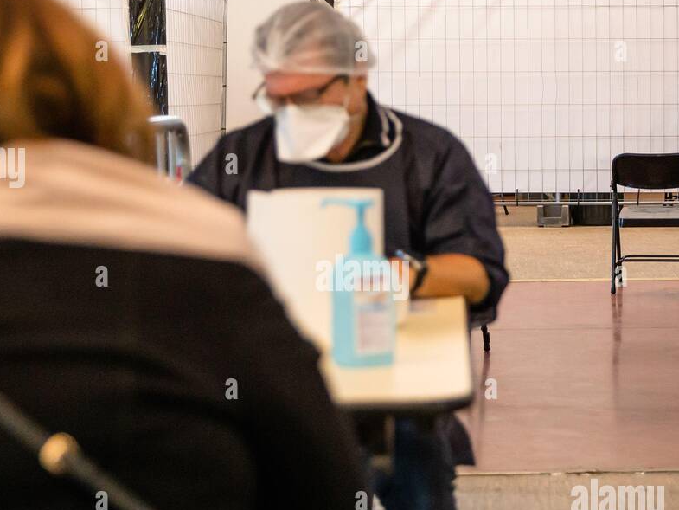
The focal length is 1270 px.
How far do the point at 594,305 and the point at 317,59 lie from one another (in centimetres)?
426

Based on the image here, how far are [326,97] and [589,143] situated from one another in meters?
7.58

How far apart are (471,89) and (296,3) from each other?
7.42 meters

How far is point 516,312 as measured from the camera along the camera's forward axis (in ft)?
20.3

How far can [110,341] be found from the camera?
99cm

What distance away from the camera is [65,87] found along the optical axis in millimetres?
1021

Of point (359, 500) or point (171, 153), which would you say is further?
point (171, 153)

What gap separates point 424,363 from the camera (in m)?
1.71

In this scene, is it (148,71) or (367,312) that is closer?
(367,312)

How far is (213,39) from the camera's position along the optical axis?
1050cm

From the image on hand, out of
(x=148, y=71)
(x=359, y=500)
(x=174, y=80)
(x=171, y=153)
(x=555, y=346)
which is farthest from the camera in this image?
(x=174, y=80)

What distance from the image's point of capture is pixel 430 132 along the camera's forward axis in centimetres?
246

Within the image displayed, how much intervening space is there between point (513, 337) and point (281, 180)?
3.34 meters

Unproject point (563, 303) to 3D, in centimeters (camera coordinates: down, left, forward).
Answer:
(24, -113, 641)

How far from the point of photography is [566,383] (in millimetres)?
4691

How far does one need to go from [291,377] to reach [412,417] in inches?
19.4

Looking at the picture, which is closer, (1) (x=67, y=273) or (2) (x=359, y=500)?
(1) (x=67, y=273)

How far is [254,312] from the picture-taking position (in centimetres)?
106

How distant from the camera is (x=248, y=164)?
2.42 m

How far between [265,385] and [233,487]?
9cm

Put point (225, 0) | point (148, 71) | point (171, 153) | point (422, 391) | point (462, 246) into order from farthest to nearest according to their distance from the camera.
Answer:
point (225, 0)
point (148, 71)
point (171, 153)
point (462, 246)
point (422, 391)

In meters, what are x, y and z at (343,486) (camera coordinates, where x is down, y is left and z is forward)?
(0.21, 0.00, 1.14)

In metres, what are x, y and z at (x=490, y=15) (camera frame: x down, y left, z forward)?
(-1.79, -1.14, 9.64)
